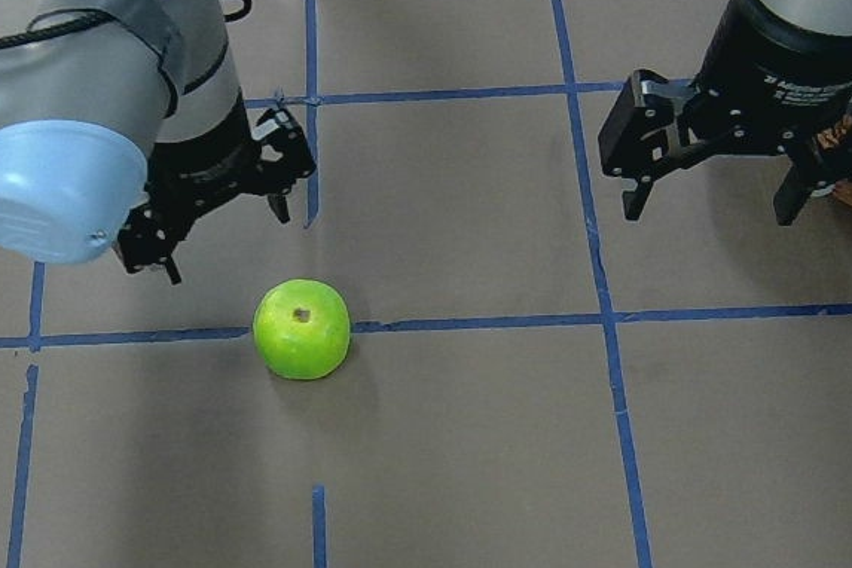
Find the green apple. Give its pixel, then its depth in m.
(302, 329), 0.812 m
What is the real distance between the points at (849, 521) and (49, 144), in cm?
67.2
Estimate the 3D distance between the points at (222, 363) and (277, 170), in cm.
20.3
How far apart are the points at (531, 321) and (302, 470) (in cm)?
23.1
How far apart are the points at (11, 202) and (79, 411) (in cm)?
43.3
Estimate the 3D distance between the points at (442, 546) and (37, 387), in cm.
35.8
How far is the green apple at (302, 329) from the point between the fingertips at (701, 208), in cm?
30.7
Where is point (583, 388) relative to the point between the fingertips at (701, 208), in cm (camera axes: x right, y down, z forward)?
-1.4, 11.9, 20.9
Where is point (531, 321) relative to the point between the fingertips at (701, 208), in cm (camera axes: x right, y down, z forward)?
-5.1, 6.4, 23.4
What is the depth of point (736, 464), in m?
0.817
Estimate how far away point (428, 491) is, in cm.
82.1
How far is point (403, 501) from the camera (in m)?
0.818
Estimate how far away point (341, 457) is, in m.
0.834
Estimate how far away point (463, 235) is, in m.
0.911
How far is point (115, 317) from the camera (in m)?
0.901
